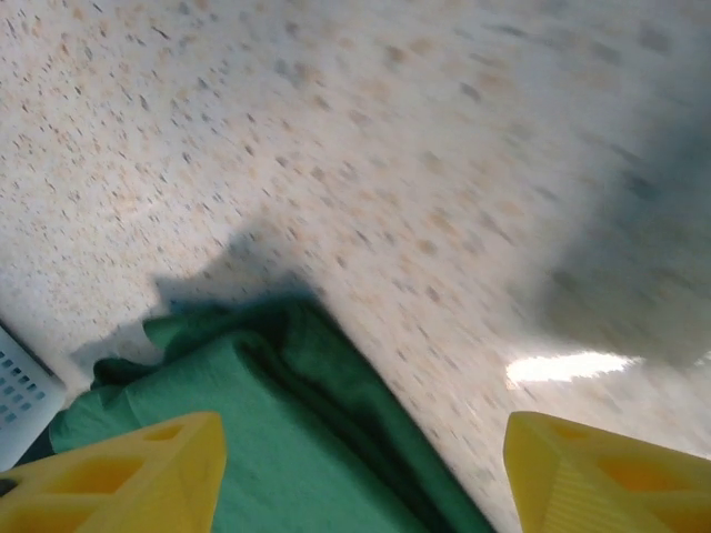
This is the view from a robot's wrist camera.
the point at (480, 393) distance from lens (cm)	11.7
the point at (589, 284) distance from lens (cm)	8.3
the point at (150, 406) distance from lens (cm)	18.5
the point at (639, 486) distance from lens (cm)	7.1
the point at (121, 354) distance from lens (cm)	27.3
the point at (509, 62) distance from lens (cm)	6.9
